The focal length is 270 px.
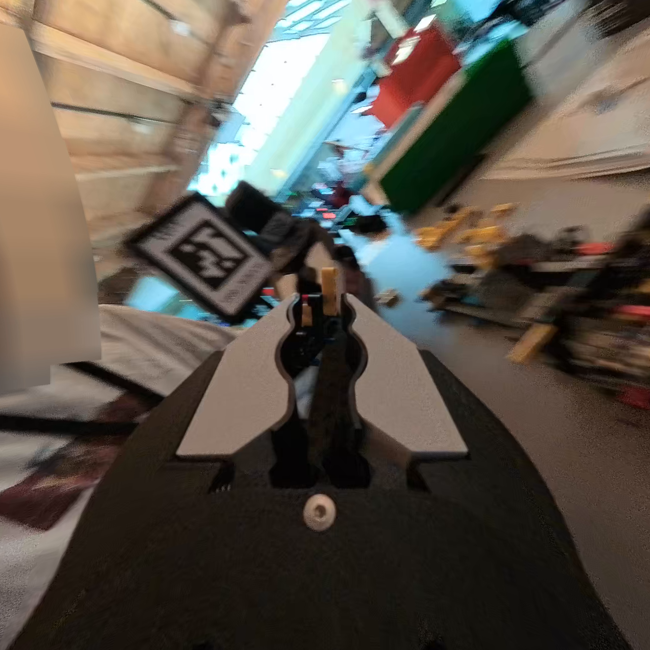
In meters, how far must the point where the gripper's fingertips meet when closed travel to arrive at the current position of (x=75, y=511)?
0.291

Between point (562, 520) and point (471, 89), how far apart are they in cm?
60.5

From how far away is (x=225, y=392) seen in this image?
0.079m

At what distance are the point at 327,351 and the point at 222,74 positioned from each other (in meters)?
5.750

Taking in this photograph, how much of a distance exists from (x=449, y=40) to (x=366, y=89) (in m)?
4.470

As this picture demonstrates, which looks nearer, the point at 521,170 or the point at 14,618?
the point at 14,618

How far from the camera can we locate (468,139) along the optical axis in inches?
19.03

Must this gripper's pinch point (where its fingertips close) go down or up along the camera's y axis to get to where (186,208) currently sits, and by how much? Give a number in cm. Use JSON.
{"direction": "up", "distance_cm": 28.7}

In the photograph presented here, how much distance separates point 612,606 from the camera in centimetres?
9.4

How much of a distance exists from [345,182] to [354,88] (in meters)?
2.734

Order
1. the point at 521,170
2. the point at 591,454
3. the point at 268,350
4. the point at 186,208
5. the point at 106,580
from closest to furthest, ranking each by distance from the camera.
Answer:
the point at 106,580 → the point at 268,350 → the point at 591,454 → the point at 521,170 → the point at 186,208

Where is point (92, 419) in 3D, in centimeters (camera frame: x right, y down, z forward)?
(-24.7, 10.0, 29.0)

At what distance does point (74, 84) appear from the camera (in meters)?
2.794

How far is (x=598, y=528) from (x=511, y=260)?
0.140m

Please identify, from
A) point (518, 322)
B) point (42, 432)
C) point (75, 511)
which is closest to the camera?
point (518, 322)

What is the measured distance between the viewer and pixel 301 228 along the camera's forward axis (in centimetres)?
32.8

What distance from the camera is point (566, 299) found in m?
0.132

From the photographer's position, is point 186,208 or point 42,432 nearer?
point 42,432

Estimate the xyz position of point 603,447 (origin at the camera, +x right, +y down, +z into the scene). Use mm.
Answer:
(123, 54, 121)

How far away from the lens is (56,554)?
8.34 inches

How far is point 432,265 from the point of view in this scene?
0.355 metres

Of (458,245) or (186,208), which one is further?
(186,208)

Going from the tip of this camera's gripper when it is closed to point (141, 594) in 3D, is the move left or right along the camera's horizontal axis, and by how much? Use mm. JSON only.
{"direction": "left", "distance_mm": 26}

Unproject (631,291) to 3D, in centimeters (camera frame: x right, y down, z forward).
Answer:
(14.3, -1.6, 12.7)

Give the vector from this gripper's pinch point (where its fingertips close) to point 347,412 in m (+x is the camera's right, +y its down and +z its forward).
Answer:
(0.022, 0.096, 0.101)

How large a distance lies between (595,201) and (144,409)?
0.482m

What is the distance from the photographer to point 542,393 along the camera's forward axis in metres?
0.154
